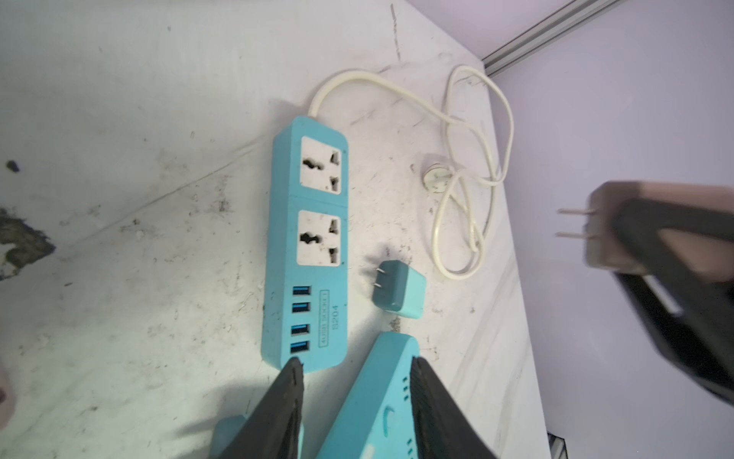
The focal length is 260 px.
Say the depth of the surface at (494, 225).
About 44.3 centimetres.
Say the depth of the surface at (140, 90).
About 14.8 centimetres.
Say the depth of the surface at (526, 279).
About 52.8 centimetres.
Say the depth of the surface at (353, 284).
About 22.9 centimetres.
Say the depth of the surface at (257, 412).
About 6.8 centimetres.
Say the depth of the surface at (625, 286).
About 14.2 centimetres.
